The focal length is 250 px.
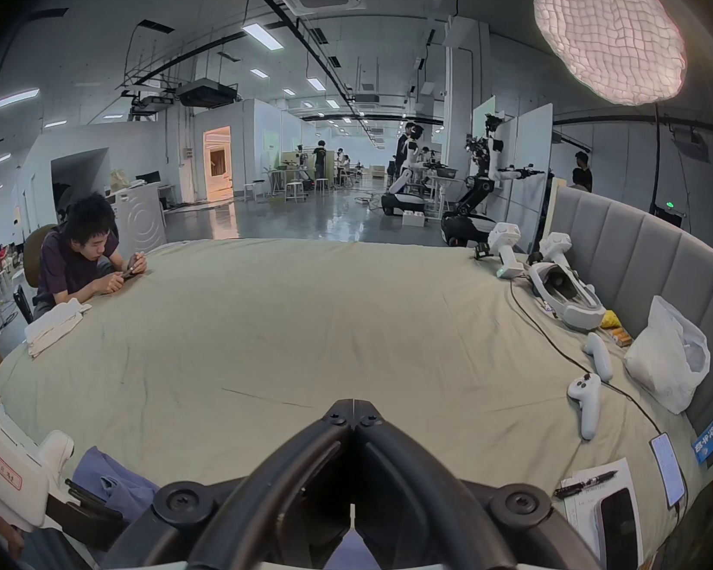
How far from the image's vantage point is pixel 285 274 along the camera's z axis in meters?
0.697

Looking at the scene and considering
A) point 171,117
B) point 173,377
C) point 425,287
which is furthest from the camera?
point 171,117

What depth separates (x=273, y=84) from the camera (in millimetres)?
5136

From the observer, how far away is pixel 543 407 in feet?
0.948

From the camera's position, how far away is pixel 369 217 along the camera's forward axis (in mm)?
3816

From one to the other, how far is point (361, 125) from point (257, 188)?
127.43 inches

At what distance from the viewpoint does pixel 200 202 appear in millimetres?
5733

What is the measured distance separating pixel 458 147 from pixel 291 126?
459.1cm

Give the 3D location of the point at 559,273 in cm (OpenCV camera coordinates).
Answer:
(64.9, -4.2, 61.0)

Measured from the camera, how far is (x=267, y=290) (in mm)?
610

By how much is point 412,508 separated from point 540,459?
0.341 m

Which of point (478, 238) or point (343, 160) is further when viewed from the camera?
point (343, 160)

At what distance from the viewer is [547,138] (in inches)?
66.70

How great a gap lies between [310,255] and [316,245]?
0.382 feet

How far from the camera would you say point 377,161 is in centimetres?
601.4

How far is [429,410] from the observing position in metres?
0.310

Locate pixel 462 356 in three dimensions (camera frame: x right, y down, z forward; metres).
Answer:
(0.195, 0.130, 0.411)

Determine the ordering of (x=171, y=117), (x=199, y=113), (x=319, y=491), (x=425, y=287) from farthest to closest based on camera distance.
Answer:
1. (x=199, y=113)
2. (x=171, y=117)
3. (x=425, y=287)
4. (x=319, y=491)

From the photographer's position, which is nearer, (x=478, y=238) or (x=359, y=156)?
(x=478, y=238)

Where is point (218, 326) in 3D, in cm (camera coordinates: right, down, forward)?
(-29.2, 8.6, 46.4)

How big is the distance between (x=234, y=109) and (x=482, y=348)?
7758mm

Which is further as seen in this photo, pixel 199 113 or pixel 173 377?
pixel 199 113

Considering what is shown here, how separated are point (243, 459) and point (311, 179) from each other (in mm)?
6541
